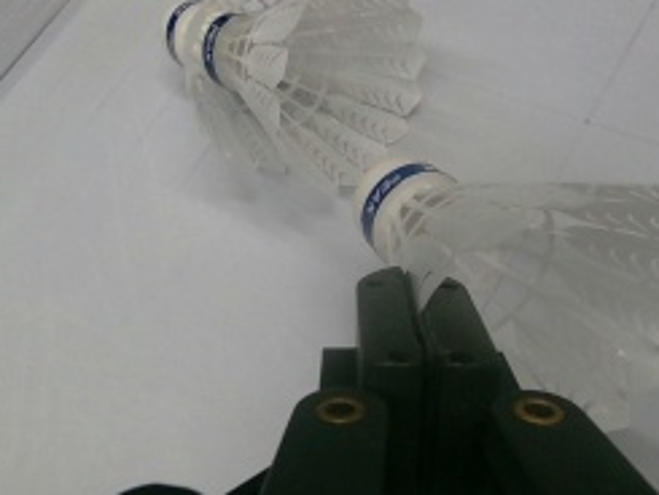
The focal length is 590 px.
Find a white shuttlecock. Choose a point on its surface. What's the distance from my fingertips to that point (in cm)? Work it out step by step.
Where the fingertips would meet: at (405, 337), depth ≈ 11.2 cm
White shuttlecock: at (262, 79), depth ≈ 17.4 cm
Forward = object depth - fingertip depth = 17.4 - 11.2 = 6.2 cm
Right of the fingertips ≈ -3.8 cm
Down from the fingertips ≈ -7.3 cm
Distance = sqrt(forward^2 + right^2 + down^2) = sqrt(6.2^2 + (-3.8)^2 + (-7.3)^2) = 10.3 cm
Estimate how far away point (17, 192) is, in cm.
23.5
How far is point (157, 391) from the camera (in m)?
0.188
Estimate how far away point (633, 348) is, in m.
0.124
